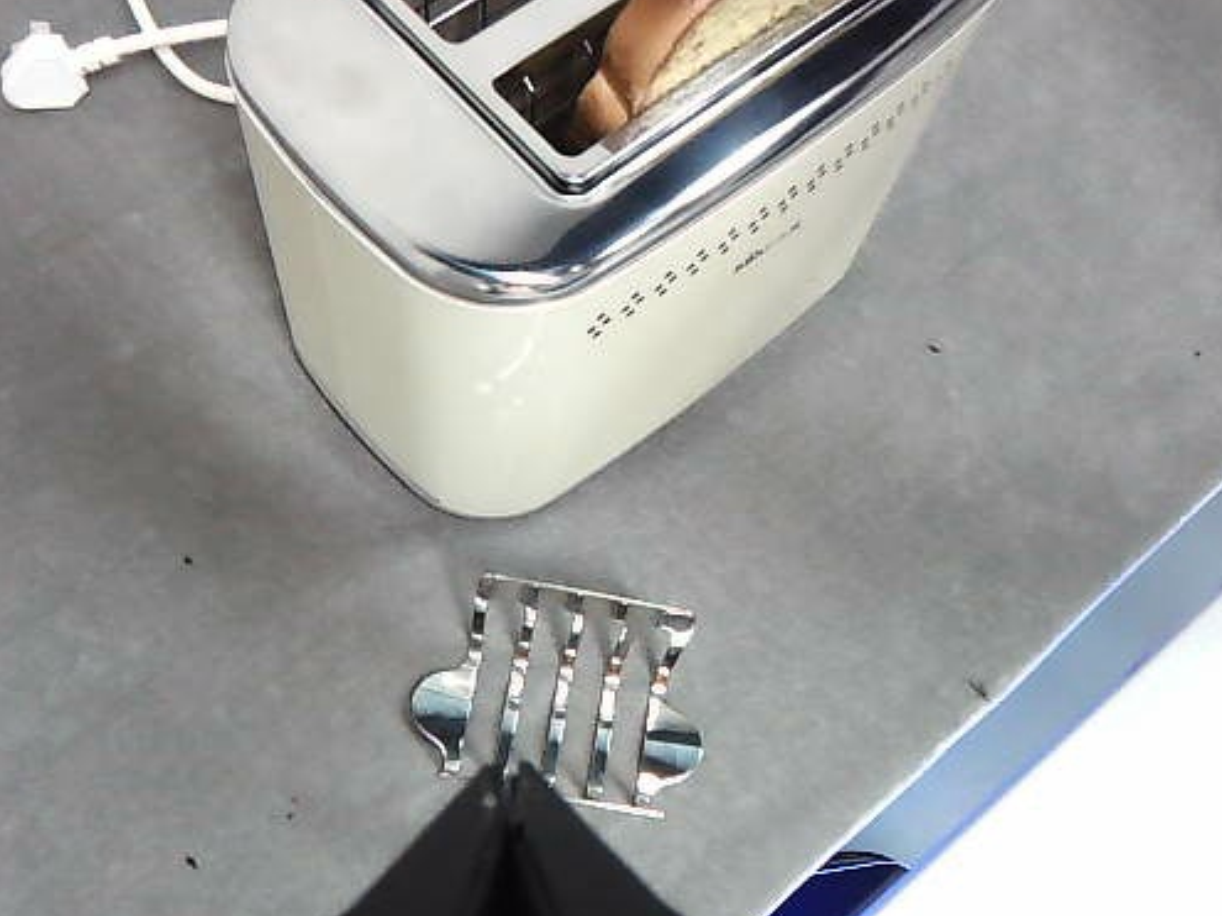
**Question:** Looking at the plug, how wide is it?
**Answer:** 4.0 centimeters

**Question:** I'd like the distance from the camera to the toaster.
**Answer:** 31.4 centimeters

**Question:** Is the bread or the plug the nearer one?
**Answer:** the bread

